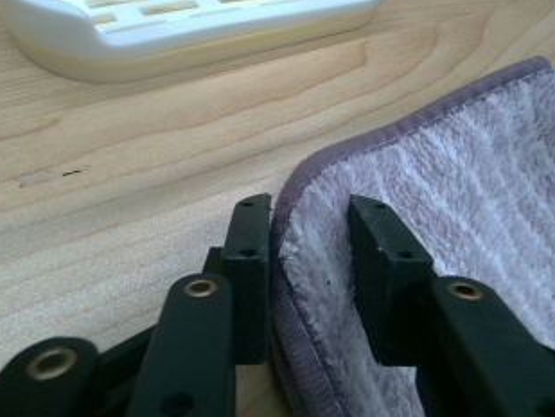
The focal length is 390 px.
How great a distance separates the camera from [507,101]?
0.143m

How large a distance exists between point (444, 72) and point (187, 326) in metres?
0.176

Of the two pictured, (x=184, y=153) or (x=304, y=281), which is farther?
(x=184, y=153)

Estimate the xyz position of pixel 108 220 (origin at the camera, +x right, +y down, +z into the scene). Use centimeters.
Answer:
(-4.8, 0.3, 10.9)

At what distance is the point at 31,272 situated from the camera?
97 millimetres

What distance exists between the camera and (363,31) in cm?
18.8

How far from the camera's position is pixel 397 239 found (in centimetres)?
7.8

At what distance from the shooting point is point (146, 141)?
0.126m

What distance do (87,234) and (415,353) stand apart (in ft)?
0.284

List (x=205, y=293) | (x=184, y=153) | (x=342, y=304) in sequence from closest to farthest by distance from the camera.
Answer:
1. (x=205, y=293)
2. (x=342, y=304)
3. (x=184, y=153)

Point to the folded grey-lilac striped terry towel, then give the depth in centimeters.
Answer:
[475, 214], 10.8 centimeters

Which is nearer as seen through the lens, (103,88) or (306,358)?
(306,358)

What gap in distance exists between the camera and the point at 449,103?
138mm

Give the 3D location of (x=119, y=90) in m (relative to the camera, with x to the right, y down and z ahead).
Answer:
(-0.055, -0.041, 0.135)

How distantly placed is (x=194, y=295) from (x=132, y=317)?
0.040 meters

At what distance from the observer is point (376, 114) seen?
15.8cm

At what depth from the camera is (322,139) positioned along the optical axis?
0.143 metres
